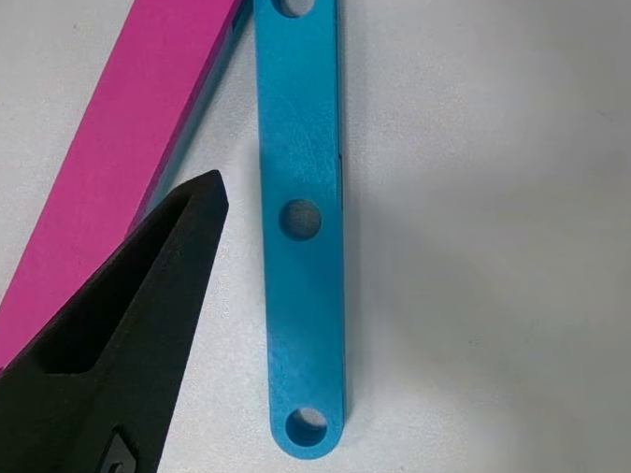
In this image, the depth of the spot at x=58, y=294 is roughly 6 in.
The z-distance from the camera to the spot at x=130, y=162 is 6 in.
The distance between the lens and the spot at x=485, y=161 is 6 in.
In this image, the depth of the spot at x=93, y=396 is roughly 3 in.
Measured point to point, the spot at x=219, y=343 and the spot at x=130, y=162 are 2 in apart.
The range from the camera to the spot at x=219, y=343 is 6 in.
